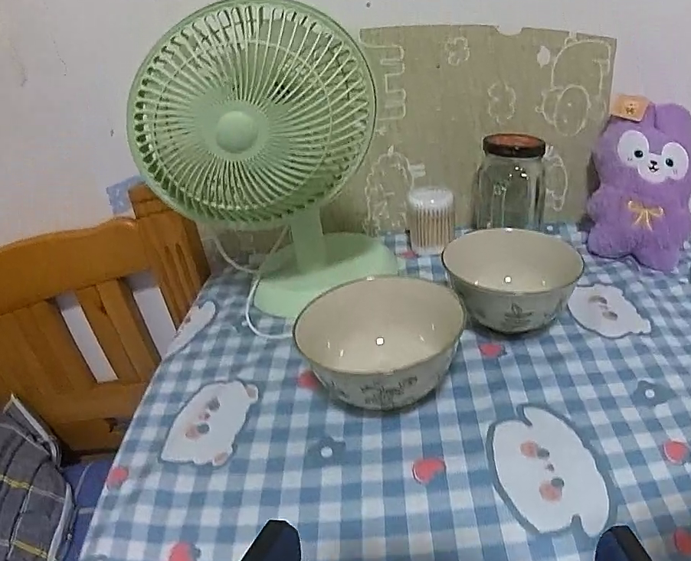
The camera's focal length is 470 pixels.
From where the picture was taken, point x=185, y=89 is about 34.0 cm away.
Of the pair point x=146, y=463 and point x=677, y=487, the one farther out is point x=146, y=463.
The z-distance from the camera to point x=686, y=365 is 33.6 cm.
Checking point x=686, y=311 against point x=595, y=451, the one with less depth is point x=595, y=451.
